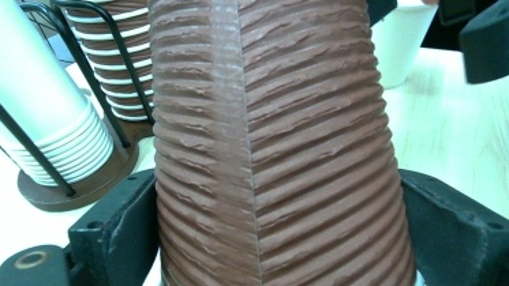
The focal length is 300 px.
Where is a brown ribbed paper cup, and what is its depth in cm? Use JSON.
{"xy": [287, 255], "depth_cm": 5.9}
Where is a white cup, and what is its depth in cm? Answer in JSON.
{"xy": [400, 30], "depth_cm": 27.4}
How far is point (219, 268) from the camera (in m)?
0.062
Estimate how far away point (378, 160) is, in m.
0.067
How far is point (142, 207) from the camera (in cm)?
7.8
